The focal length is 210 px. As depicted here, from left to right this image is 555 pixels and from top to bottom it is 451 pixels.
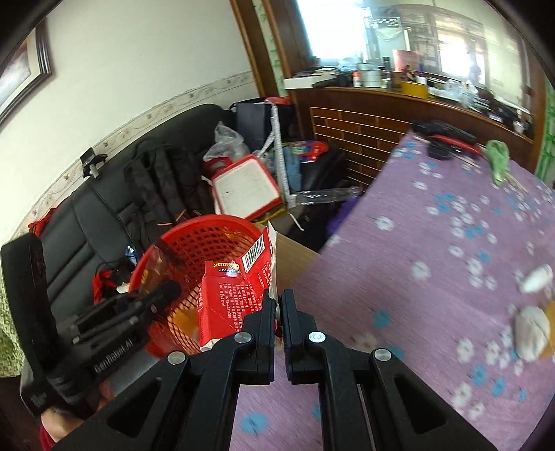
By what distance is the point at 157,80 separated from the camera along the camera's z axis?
33.31 inches

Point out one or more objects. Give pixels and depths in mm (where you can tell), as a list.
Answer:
- green scrap (498, 160)
- wooden counter (364, 104): 704 mm

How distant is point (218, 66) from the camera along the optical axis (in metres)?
1.041

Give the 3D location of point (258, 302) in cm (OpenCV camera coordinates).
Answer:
(-1.0, 4.4, 14.3)

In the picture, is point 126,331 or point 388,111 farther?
point 388,111

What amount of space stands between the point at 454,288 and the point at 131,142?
54.87 inches

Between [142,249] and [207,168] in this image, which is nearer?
[142,249]

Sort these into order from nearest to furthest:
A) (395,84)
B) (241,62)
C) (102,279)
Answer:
(395,84) → (102,279) → (241,62)

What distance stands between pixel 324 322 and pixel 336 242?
0.363 feet

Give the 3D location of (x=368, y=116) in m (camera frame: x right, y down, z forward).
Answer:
(0.402, -0.522, 0.732)

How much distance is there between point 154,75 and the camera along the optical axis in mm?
815

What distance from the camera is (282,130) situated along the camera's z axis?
102.1 cm

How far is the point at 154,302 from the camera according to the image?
0.146m

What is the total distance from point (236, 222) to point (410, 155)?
1.304 ft

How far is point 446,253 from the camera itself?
0.210 meters

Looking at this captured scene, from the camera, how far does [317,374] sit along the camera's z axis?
65 mm

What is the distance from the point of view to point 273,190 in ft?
2.372
